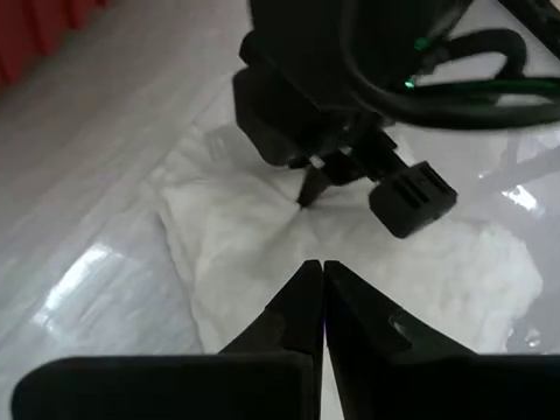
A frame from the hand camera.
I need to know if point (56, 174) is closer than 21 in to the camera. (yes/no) Yes
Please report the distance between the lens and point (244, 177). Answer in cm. Relative to the camera, point (244, 177) sits at a depth of 32.6 cm.
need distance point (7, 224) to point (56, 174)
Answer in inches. As the crow flies, point (7, 224) to point (56, 174) is 1.8 in.
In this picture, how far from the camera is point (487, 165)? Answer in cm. Along the camera's viewing axis, point (487, 165) is 45.7 cm out.
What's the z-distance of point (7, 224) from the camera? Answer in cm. Along the camera's viewing axis, point (7, 224) is 25.1 cm out.
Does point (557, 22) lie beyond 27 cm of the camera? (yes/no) Yes
